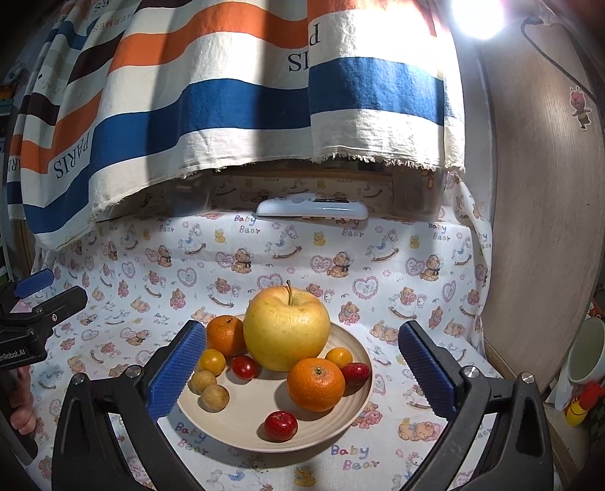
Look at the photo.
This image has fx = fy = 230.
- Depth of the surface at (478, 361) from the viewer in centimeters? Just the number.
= 23
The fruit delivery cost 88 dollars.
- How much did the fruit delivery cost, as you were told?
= The fruit delivery cost 88 dollars.
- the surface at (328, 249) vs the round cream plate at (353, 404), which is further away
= surface at (328, 249)
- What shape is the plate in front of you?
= Round
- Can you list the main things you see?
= Plate, assorted fruit, patterned cloth, striped curtain
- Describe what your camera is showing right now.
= Assorted fruit sits on a plate on a cloth printed with teddy bears and hearts, with a striped curtain hanging behind and gripper jaws on either side.
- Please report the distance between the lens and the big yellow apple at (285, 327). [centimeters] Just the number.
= 20
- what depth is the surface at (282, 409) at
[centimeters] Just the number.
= 17
